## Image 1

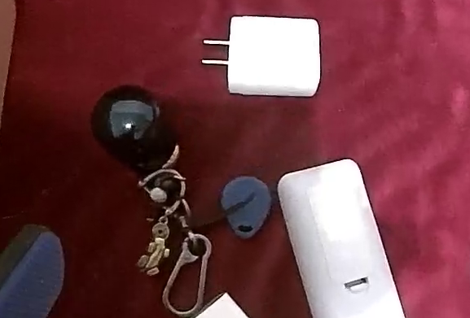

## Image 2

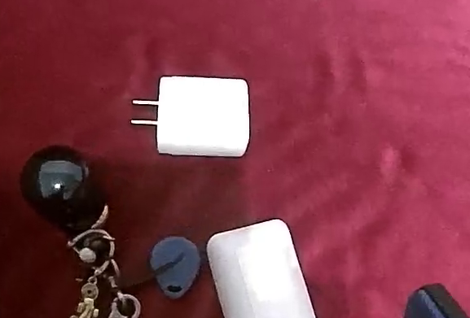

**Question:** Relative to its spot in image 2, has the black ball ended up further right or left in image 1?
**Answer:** right

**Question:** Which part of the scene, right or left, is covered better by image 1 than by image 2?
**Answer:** left

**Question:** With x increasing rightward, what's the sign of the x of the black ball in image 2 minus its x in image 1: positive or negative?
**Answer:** negative

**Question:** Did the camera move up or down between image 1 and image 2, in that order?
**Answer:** up

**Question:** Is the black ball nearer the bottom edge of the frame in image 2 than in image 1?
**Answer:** yes

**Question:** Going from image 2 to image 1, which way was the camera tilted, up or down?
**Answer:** down

